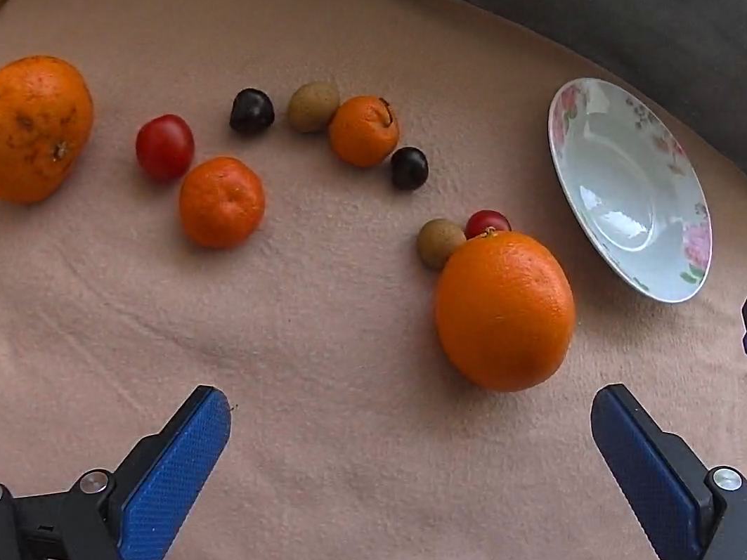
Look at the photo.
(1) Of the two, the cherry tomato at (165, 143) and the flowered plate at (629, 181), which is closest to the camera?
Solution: The cherry tomato is closer.
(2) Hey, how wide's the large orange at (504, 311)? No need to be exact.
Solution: Just about 64 mm.
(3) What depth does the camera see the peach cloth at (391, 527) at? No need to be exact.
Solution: Roughly 176 mm from the viewpoint.
